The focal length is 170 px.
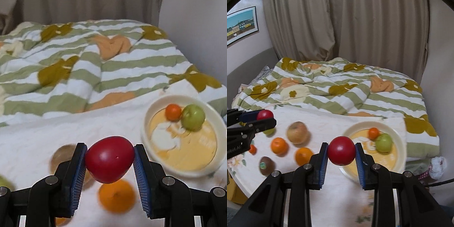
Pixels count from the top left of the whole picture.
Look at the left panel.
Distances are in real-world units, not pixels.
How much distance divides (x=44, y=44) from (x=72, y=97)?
553 mm

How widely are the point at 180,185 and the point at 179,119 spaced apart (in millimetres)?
317

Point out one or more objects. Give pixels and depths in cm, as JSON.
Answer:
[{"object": "egg-shaped red fruit", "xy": [110, 163], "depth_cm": 10.0}]

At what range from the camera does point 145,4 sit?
4.018 ft

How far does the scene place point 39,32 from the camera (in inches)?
37.10

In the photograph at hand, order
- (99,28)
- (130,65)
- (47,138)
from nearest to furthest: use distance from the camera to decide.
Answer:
(47,138) → (130,65) → (99,28)

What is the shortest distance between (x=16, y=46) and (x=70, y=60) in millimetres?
412

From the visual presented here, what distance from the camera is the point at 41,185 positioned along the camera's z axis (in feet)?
0.232

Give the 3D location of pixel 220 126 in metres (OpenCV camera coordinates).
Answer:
(0.242, 0.033, 0.333)

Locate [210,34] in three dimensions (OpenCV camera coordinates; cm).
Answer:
(55.7, -44.4, 78.7)

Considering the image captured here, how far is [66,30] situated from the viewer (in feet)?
3.295

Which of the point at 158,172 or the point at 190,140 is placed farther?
the point at 190,140

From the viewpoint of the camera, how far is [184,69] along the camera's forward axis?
0.763m

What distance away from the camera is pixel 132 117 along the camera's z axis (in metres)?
0.376

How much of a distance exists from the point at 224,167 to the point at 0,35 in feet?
4.652

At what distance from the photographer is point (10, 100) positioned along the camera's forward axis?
61.8cm

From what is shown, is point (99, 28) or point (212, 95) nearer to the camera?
point (212, 95)

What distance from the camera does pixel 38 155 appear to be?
30.6 centimetres
